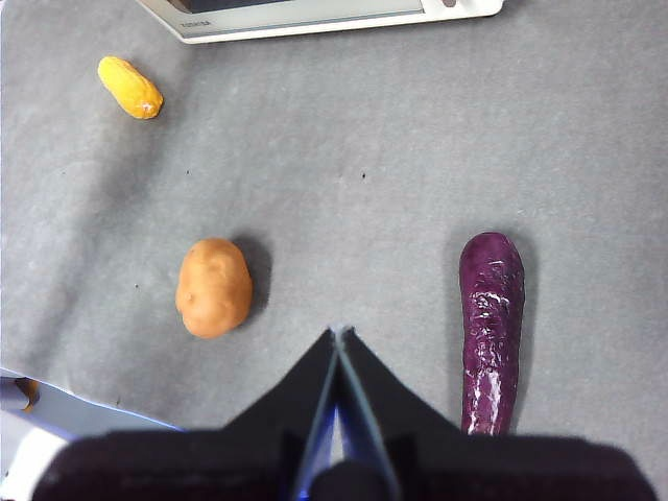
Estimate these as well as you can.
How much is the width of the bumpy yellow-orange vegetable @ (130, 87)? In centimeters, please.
4.3 cm
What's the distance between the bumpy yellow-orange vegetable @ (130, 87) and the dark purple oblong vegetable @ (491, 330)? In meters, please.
0.484 m
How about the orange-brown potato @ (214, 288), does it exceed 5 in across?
no
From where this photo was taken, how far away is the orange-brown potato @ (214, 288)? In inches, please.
15.7 in
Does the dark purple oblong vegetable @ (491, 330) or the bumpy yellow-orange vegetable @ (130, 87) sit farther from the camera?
the bumpy yellow-orange vegetable
